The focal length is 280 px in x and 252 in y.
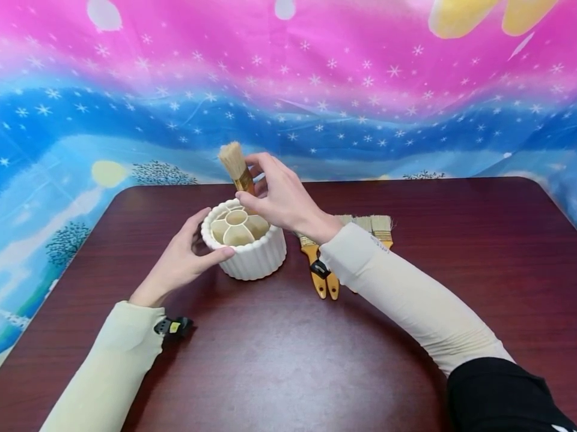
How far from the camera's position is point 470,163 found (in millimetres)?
609

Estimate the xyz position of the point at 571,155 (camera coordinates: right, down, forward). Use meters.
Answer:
(0.614, -0.148, 0.548)

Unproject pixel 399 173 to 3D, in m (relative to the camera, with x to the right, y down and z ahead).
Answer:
(0.264, -0.112, 0.645)

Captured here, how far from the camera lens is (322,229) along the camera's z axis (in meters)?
0.36

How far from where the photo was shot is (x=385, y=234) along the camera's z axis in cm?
54.4

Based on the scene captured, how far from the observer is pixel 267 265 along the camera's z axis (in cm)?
49.0

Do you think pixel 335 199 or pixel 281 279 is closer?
pixel 281 279

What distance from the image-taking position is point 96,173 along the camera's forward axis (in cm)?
64.4

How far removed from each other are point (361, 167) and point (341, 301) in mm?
322

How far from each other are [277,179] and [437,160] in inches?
17.53

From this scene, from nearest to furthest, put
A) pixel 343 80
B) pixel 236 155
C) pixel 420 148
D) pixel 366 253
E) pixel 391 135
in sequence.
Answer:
pixel 366 253
pixel 236 155
pixel 343 80
pixel 391 135
pixel 420 148

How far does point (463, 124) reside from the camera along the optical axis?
1.739 ft

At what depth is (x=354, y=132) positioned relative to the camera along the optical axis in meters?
0.52

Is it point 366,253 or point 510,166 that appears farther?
point 510,166

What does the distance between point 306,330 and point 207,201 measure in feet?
1.44

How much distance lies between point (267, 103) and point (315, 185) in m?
0.27

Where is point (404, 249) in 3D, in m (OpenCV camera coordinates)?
(0.220, 0.072, 0.515)

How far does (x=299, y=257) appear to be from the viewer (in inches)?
20.81

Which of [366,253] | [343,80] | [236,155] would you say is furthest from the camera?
[343,80]

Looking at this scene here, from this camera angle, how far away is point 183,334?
44.5 centimetres

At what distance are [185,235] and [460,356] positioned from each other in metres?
0.39

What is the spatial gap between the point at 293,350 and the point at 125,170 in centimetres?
57.2

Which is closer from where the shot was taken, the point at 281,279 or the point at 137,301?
the point at 137,301
